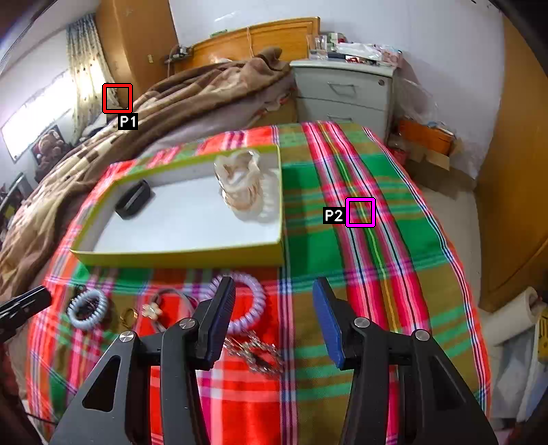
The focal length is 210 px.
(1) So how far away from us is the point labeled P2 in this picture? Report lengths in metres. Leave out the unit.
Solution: 0.196
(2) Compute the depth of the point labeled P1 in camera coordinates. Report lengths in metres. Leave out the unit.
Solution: 1.569
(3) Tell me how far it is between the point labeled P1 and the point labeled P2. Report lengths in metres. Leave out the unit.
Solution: 2.760
